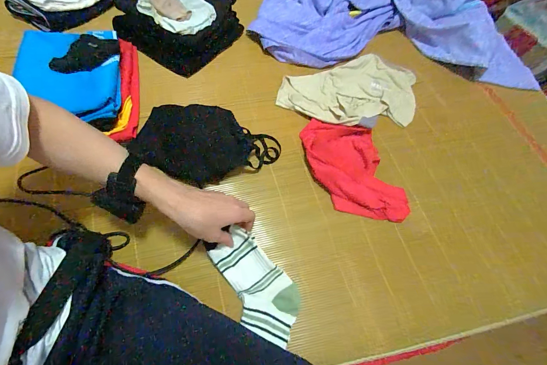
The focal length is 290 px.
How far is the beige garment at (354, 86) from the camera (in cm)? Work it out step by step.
Edges: (277, 94), (415, 97)
Actual size ≈ 31.1 cm
Size in pixels = √((415 − 277)² + (97 − 94)²) = 138 px
Depth = focal length × actual size ÷ size in pixels = 290 × 31.1 ÷ 138 = 65.4 cm
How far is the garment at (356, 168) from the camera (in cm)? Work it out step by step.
Edges: (310, 120), (403, 220)
Actual size ≈ 26.3 cm
Size in pixels = √((403 − 310)² + (220 − 120)²) = 137 px
Depth = focal length × actual size ÷ size in pixels = 290 × 26.3 ÷ 137 = 55.7 cm
